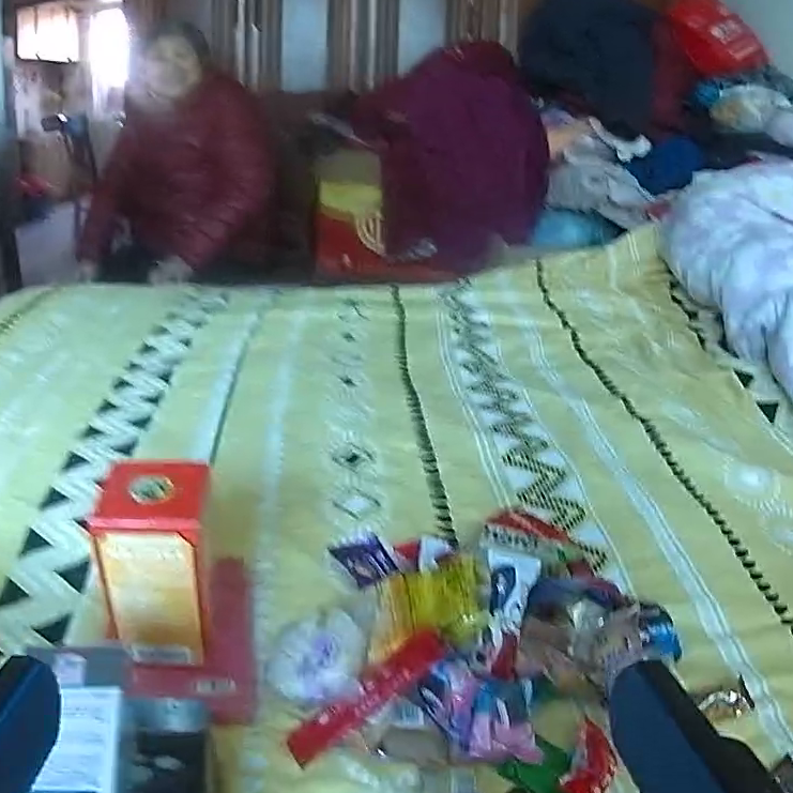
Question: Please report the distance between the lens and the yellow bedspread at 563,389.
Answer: Approx. 37.0 in

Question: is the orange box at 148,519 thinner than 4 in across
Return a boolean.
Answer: True

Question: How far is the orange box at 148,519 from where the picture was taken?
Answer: Approx. 15.6 in

